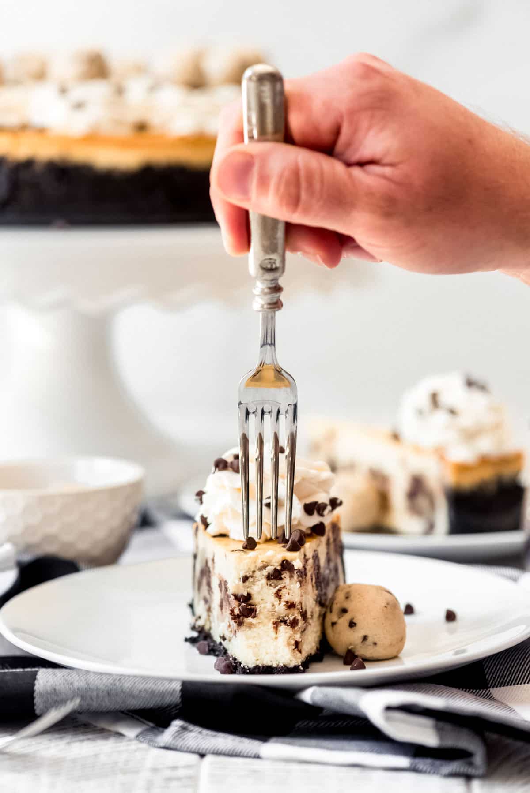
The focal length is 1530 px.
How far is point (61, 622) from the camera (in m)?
0.65
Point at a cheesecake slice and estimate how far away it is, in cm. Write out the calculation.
Location: (265, 573)
Edge pixels: (253, 672), (281, 454)
Size in the image = sqrt((281 - 253)**2 + (672 - 454)**2) = 220 px
True size ~ 9.0 cm
Depth = focal length * true size / size in the image = 1530 * 9.0 / 220 = 62.6 cm
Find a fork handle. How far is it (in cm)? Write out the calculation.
Location: (261, 225)
Edge pixels: (261, 63), (268, 308)
Size in the image = sqrt((268 - 261)**2 + (308 - 63)**2) = 245 px
True size ~ 9.3 cm
Depth = focal length * true size / size in the image = 1530 * 9.3 / 245 = 58.1 cm
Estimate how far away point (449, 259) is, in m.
0.62
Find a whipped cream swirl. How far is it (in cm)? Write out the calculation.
Location: (230, 497)
Edge pixels: (202, 502), (331, 491)
Size in the image = sqrt((331 - 202)**2 + (502 - 491)**2) = 129 px
True size ~ 5.4 cm
Depth = focal length * true size / size in the image = 1530 * 5.4 / 129 = 64.0 cm
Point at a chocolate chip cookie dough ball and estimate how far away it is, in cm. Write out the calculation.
Location: (365, 622)
Edge pixels: (332, 600), (403, 646)
Size in the image = sqrt((403 - 332)**2 + (646 - 600)**2) = 85 px
True size ~ 3.4 cm
Depth = focal length * true size / size in the image = 1530 * 3.4 / 85 = 61.2 cm
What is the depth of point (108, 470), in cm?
81.5
